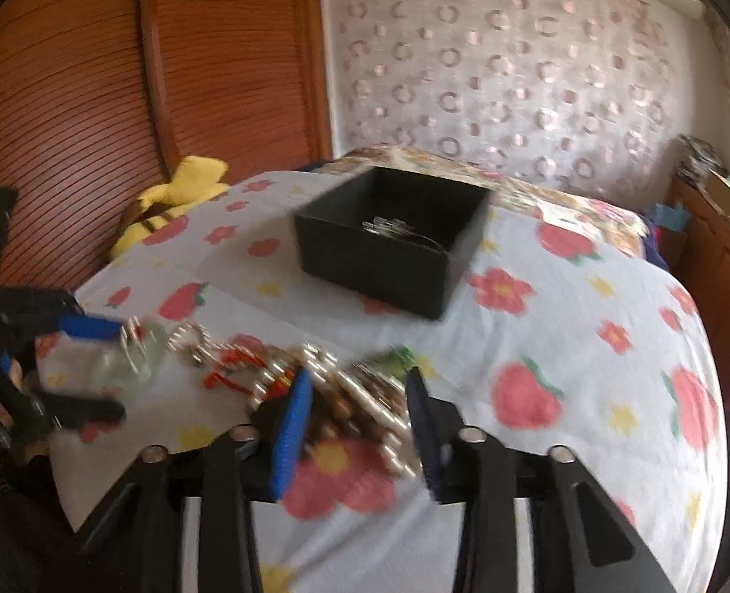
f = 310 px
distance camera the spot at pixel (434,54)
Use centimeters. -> Roughly 149.0 cm from the viewpoint.
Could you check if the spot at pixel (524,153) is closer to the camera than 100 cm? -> No.
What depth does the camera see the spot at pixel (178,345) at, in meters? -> 0.202 m, roughly.
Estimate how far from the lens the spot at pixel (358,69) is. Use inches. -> Close to 69.5 in.
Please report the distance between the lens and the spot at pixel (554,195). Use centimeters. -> Approximately 104.8 cm.
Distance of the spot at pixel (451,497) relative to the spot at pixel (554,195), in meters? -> About 1.331 m apart.
